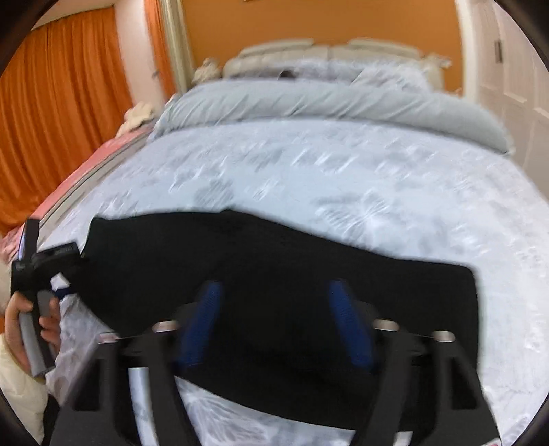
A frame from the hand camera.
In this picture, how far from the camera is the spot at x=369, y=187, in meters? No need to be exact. I'd say 0.35 meters.
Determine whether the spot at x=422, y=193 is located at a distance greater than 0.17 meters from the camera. yep
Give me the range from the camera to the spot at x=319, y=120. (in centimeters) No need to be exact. The spot at x=319, y=120 sits about 70 centimeters away.
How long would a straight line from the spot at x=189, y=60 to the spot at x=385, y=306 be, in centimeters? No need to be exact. Estimated: 262 centimeters.
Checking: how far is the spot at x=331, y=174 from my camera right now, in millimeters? It's about 390 millimeters away.
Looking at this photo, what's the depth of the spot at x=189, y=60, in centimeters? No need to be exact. Depth: 162 centimeters.
